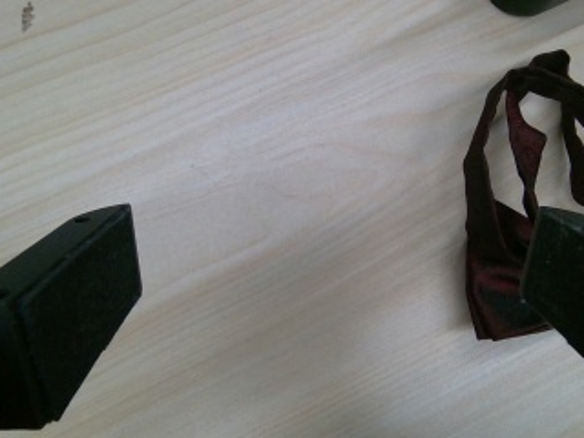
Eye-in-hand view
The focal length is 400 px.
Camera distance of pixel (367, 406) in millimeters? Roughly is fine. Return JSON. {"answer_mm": 159}
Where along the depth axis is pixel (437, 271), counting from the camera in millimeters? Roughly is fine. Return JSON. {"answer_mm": 167}
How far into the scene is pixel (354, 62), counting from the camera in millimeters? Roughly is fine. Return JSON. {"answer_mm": 186}
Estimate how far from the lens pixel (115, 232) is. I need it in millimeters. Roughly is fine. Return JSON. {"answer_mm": 84}
